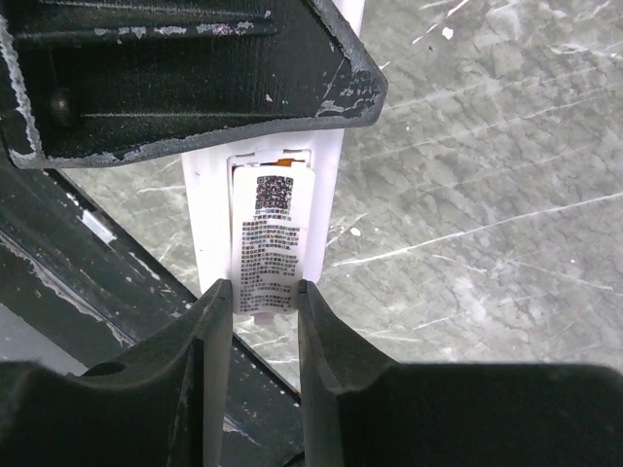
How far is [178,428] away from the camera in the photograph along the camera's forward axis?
6.6 cm

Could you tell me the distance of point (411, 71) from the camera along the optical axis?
0.271 meters

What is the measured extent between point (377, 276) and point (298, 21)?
0.268 meters

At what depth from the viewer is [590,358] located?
1.274ft

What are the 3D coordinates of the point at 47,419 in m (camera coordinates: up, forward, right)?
(-0.016, 0.035, -0.023)

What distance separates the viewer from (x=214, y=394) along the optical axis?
3.97 inches

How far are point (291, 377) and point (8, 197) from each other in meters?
0.271

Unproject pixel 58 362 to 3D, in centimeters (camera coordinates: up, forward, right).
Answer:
(-11.4, 35.4, -22.2)

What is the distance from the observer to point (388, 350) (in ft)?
1.221

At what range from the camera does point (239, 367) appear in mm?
371

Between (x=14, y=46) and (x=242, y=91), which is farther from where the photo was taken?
(x=242, y=91)

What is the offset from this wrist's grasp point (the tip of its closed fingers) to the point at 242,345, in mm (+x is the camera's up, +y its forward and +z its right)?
(-80, 217, -43)

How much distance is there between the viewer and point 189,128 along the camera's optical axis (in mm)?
90

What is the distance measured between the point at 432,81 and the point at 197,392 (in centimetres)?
25.3

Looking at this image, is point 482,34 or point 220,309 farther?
point 482,34

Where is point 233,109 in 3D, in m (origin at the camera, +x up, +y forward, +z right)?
(0.028, 0.094, -0.018)

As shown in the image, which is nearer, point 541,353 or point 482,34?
point 482,34

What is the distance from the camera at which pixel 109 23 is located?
6.9 centimetres

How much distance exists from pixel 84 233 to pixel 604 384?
1.097 ft

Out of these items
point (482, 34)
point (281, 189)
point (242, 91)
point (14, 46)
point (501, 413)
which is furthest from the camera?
point (482, 34)

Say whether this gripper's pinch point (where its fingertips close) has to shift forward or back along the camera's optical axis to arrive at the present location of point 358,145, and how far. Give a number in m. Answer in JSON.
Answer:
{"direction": "forward", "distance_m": 0.142}

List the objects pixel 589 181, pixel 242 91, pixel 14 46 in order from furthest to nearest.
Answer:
pixel 589 181 > pixel 242 91 > pixel 14 46

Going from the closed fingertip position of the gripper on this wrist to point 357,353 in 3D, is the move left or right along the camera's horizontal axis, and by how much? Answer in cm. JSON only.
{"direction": "right", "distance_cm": 2.6}

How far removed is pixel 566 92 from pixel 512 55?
45 mm

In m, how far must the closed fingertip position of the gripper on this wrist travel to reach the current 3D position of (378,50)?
0.184

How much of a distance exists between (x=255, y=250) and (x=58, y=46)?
0.268 ft

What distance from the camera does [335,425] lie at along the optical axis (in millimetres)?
52
